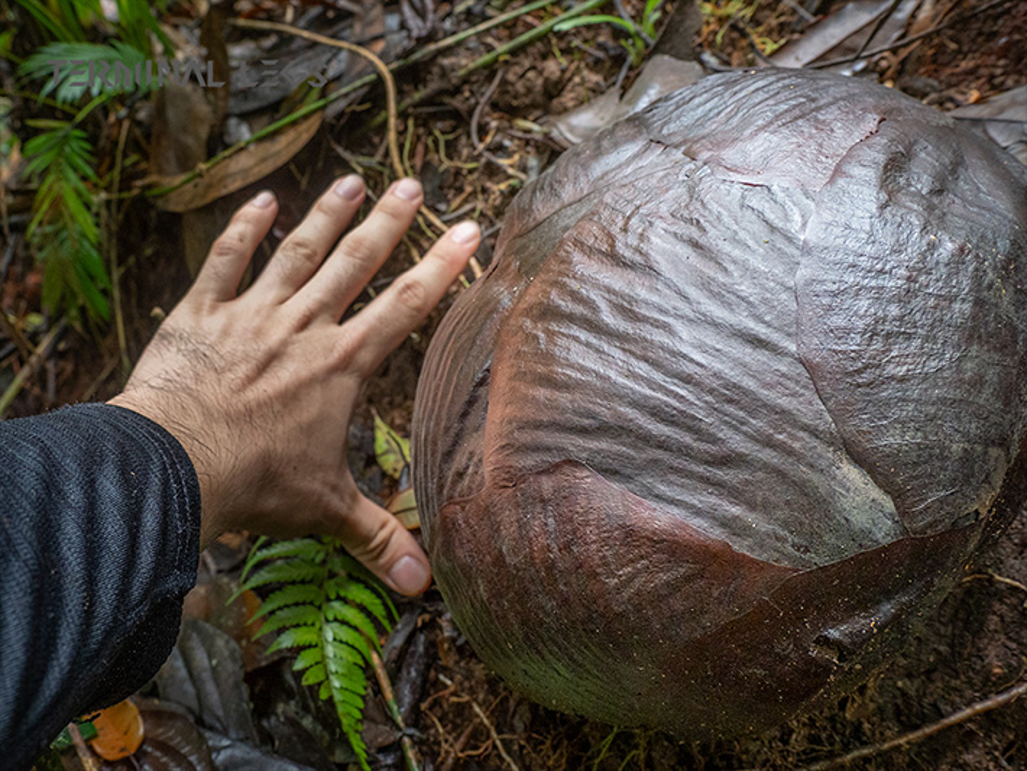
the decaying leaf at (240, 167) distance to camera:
60.5 cm
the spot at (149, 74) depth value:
61.3 cm
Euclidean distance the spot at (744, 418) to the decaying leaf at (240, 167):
40.1 cm
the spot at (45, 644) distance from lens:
34.0 cm
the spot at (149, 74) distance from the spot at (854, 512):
51.7 cm
